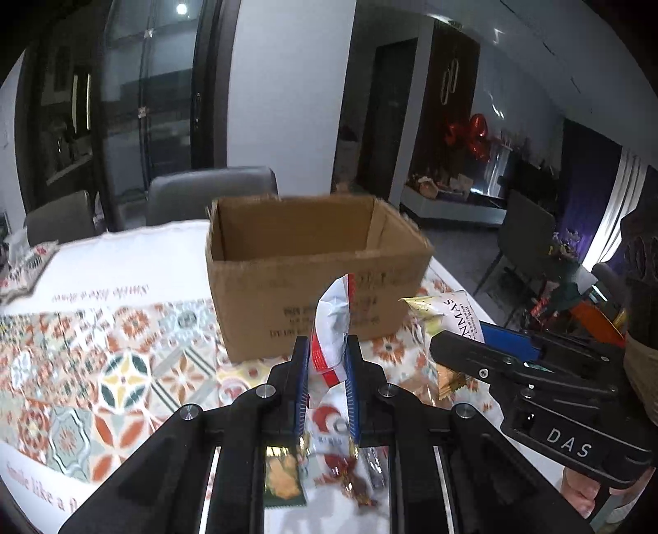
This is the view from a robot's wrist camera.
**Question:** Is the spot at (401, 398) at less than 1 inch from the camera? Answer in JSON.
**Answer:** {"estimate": false}

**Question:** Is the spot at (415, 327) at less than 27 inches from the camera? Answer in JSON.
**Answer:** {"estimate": true}

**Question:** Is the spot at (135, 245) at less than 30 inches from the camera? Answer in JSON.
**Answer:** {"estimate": true}

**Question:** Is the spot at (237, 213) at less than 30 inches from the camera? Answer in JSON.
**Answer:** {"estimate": true}

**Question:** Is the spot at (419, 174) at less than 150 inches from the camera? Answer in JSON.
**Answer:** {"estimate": true}

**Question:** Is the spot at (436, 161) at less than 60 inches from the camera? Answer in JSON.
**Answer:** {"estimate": false}

